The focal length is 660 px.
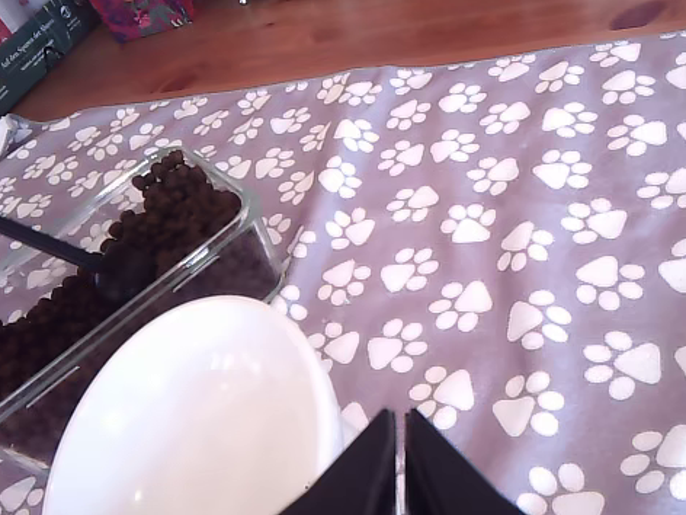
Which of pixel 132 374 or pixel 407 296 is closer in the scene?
pixel 132 374

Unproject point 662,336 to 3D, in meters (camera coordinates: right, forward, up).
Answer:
(0.137, 0.273, -0.034)

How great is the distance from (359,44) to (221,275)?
30.1cm

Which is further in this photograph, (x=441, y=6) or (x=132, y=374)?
(x=441, y=6)

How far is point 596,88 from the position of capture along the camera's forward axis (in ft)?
1.338

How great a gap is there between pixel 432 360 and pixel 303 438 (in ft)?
0.330

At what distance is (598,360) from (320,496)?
0.216 meters

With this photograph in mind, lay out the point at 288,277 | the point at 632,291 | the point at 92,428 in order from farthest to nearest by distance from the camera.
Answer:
the point at 288,277 > the point at 632,291 > the point at 92,428

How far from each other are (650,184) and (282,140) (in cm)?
26.8

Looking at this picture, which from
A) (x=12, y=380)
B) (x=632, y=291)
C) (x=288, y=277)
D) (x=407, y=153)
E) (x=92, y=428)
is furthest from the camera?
(x=407, y=153)

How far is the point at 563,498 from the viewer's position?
24.2 cm

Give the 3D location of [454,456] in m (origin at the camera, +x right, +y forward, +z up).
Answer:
(0.018, 0.105, -0.032)

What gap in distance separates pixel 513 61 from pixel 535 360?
254mm

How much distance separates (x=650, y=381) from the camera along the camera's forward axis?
261 millimetres

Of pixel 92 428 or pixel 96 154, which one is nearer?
pixel 92 428

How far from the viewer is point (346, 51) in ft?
1.867

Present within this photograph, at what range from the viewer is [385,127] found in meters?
0.463

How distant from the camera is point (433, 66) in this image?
1.646 feet

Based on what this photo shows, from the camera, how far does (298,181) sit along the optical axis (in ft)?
1.501

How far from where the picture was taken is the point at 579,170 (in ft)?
1.188

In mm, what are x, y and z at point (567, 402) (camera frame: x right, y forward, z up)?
(94, 268, -61)

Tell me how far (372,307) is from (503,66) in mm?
220

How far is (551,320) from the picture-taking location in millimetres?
299
